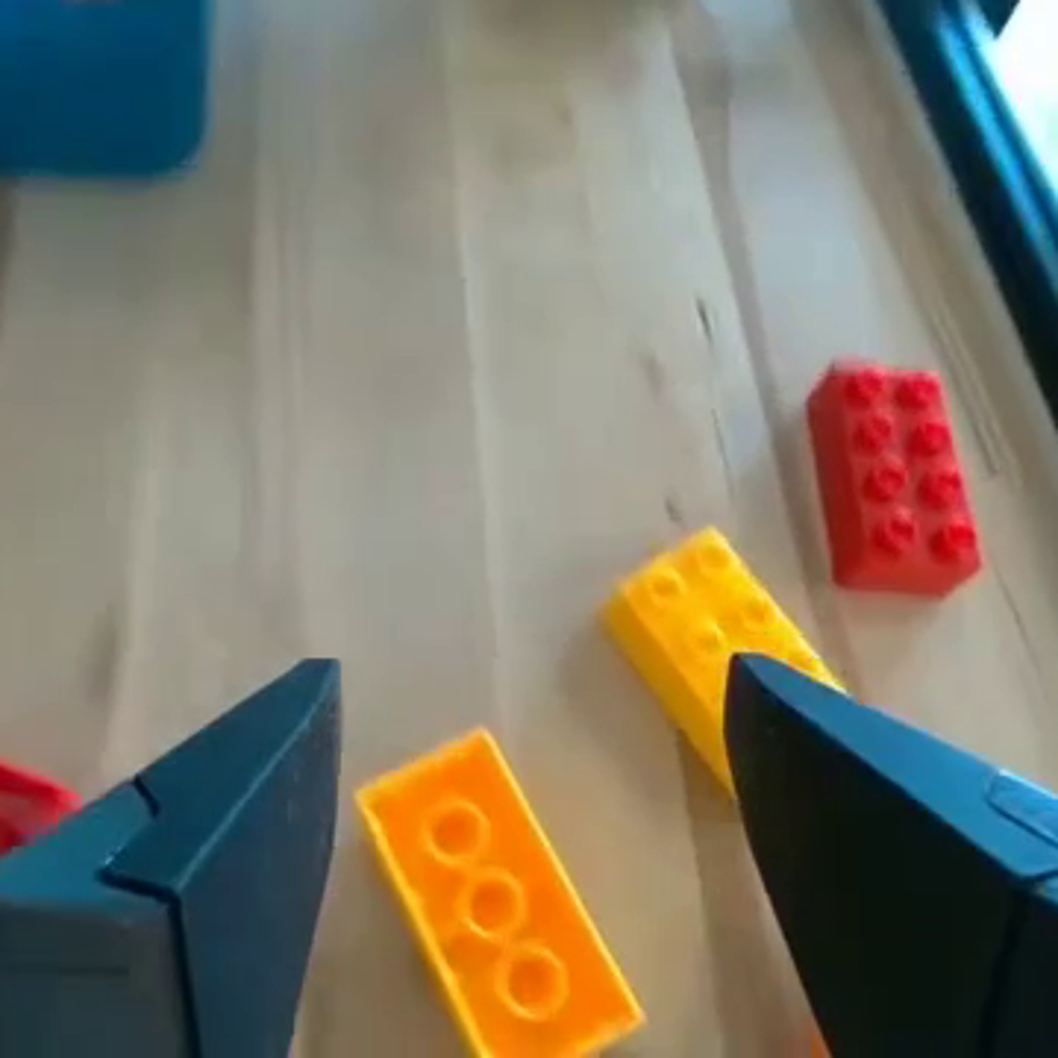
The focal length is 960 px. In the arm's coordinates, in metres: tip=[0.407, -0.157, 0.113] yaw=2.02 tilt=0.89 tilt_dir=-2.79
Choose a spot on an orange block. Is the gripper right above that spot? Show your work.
Orange block: pixel (492, 889)
Going straight down, the gripper lands at: (445, 866)
Gap right in the image ≈ 0.010 m
Gap up in the image ≈ -0.004 m
Image right, in the arm's axes = (cos(yaw), sin(yaw)) = (cos(2.02), sin(2.02)) = (-0.434, 0.901)
Image up, in the arm's axes = (-sin(yaw), cos(yaw)) = (-0.901, -0.434)
Move = gap right * image right + gap up * image up = 0.010 * (-0.434, 0.901) + (-0.004) * (-0.901, -0.434) = (-0.001, 0.011) m
Target = tip + move = (0.407, -0.157) + (-0.001, 0.011) = (0.406, -0.146) m
Length of the move = sqrt((-0.001)^2 + 0.011^2) = 0.011 m
Lined up (within 0.02 m)? 0.011 < 0.02, so yes
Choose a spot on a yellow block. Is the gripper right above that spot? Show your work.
Yellow block: pixel (706, 645)
Going straight down, the gripper lands at: (445, 866)
Gap right in the image ≈ 0.062 m
Gap up in the image ≈ 0.052 m
Image right, in the arm's axes = (cos(yaw), sin(yaw)) = (cos(2.02), sin(2.02)) = (-0.434, 0.901)
Image up, in the arm's axes = (-sin(yaw), cos(yaw)) = (-0.901, -0.434)
Move = gap right * image right + gap up * image up = 0.062 * (-0.434, 0.901) + 0.052 * (-0.901, -0.434) = (-0.074, 0.033) m
Target = tip + move = (0.407, -0.157) + (-0.074, 0.033) = (0.333, -0.124) m
Length of the move = sqrt((-0.074)^2 + 0.033^2) = 0.081 m
Lined up (within 0.02 m)? 0.081 >= 0.02, so no
